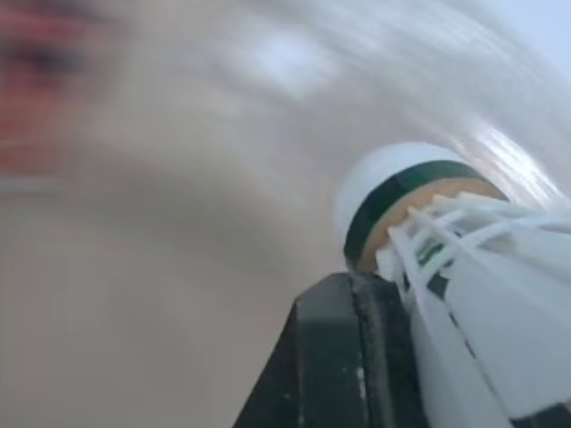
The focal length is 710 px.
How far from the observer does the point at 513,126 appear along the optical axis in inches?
16.41

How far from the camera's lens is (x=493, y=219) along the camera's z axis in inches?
3.42

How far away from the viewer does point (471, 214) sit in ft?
0.292

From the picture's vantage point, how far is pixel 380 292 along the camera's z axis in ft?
0.244

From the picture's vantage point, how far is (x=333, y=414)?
0.062 m

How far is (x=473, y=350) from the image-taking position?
67 mm

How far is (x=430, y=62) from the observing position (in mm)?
458

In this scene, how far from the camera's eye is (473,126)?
429mm
